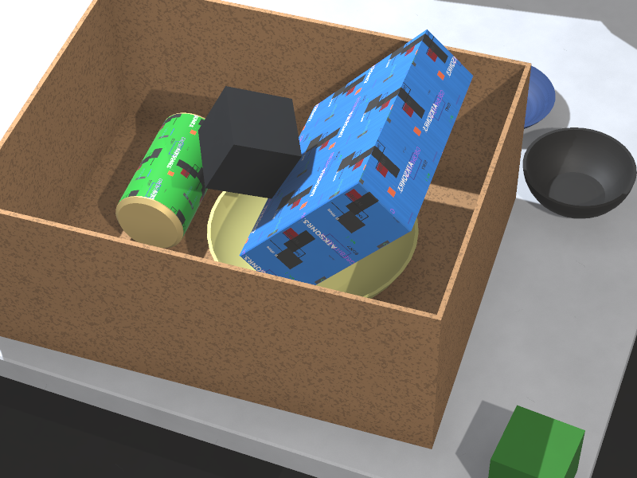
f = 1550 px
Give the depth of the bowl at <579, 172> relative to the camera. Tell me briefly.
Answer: The bowl at <579, 172> sits about 5 feet away.
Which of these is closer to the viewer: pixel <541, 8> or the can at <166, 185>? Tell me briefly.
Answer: The nearer one is the can at <166, 185>.
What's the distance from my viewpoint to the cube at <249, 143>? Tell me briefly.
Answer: It's roughly 4 feet from the lens.
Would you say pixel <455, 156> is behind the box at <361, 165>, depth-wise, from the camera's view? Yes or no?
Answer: yes
